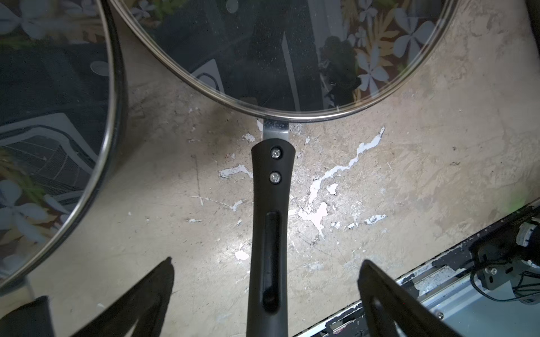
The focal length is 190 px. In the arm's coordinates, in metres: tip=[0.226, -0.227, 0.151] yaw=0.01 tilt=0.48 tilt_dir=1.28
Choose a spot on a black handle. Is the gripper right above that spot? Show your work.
Black handle: pixel (270, 218)
Where the gripper would land: (259, 239)
Error right in the image: about 0.008 m
Error up in the image: about 0.014 m
Image right, in the arm's axes = (cos(yaw), sin(yaw)) = (cos(0.01), sin(0.01)) = (1.000, 0.010)
Image up, in the arm's axes = (-sin(yaw), cos(yaw)) = (-0.010, 1.000)
Move = error right * image right + error up * image up = 0.008 * (1.000, 0.010) + 0.014 * (-0.010, 1.000) = (0.008, 0.014) m
Target = tip + move = (0.226, -0.227) + (0.008, 0.014) = (0.234, -0.213) m
Length of the move = sqrt(0.008^2 + 0.014^2) = 0.016 m
Lined up (within 0.02 m)? 0.016 < 0.02, so yes
